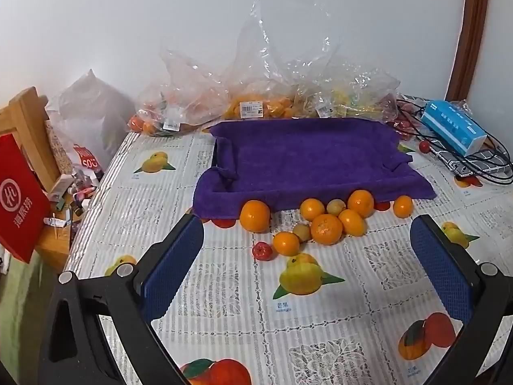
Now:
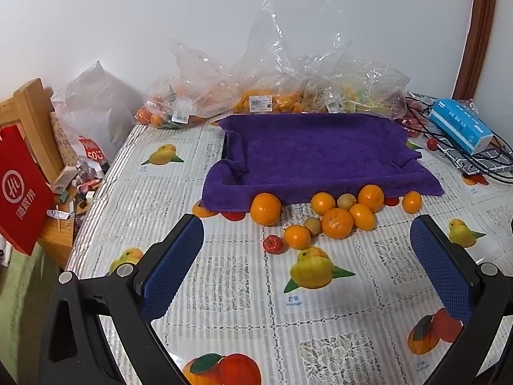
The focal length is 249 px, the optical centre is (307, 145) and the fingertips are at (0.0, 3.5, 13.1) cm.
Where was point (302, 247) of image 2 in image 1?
[291, 253]
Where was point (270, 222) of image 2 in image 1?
[259, 229]
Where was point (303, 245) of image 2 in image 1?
[292, 252]
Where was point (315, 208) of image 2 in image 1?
[304, 214]
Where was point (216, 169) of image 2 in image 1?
[206, 177]
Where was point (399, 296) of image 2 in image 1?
[389, 302]
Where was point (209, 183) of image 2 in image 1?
[199, 191]
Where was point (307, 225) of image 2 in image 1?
[296, 232]
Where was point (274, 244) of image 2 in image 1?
[263, 251]
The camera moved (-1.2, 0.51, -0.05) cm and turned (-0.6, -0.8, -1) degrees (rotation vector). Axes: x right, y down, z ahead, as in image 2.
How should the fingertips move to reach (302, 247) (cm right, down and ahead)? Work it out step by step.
In image 1: (291, 253)
Lens distortion: small
Without the rotation = (291, 253) rotated by (0.6, 0.8, 1) degrees = (293, 250)
Shift in x = 293 - 302 = -9 px, too small to triangulate
Depth: about 29.3 cm
Right of the camera: about -0.6 cm
Down from the camera: about 12.7 cm
Offset = (right, down, depth) - fingertips = (-0.6, 12.7, 29.3) - (0.0, 3.5, 13.1) = (-0.6, 9.2, 16.2) cm
Between the fingers? no
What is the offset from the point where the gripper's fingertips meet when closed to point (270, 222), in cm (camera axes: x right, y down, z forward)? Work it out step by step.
In image 1: (259, 229)
Lens distortion: small
Without the rotation = (259, 229) rotated by (0.6, 0.8, 1) degrees = (261, 225)
Shift in x = 261 - 270 = -9 px, too small to triangulate
Depth: about 31.4 cm
Right of the camera: about -4.9 cm
Down from the camera: about 10.1 cm
Offset = (right, down, depth) - fingertips = (-4.9, 10.1, 31.4) - (0.0, 3.5, 13.1) = (-4.9, 6.6, 18.3) cm
Between the fingers? no
